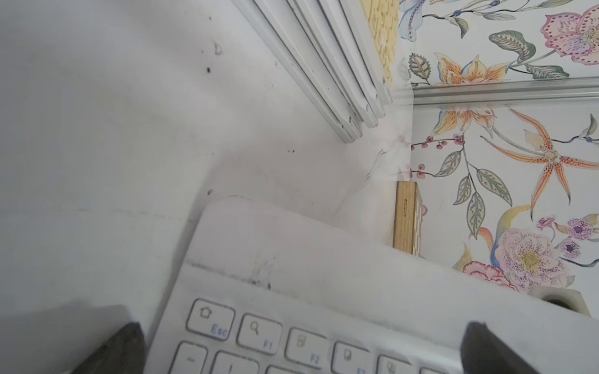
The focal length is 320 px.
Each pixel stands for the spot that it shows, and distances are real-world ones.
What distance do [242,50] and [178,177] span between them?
6.2 centimetres

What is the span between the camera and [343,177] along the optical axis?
275mm

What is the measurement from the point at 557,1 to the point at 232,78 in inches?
23.60

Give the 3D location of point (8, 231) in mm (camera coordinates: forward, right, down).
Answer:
(70, -61, 8)

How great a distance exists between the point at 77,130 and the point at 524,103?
0.831 metres

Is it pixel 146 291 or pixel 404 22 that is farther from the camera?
pixel 404 22

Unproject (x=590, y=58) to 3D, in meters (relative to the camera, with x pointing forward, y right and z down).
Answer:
(0.576, 0.541, -0.226)

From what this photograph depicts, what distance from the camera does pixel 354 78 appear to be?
0.213 meters

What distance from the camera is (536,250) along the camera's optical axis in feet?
2.065

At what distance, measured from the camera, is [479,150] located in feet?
2.314

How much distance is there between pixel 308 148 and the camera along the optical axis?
20.6 centimetres

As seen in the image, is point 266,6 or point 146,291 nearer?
point 146,291

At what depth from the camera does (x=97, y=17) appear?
82 mm

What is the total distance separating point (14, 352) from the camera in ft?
0.240

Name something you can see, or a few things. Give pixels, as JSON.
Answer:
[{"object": "white keypad", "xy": [346, 354]}]

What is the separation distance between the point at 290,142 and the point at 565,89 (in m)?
0.737

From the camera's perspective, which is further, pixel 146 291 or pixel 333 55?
pixel 333 55

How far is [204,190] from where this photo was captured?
123 mm
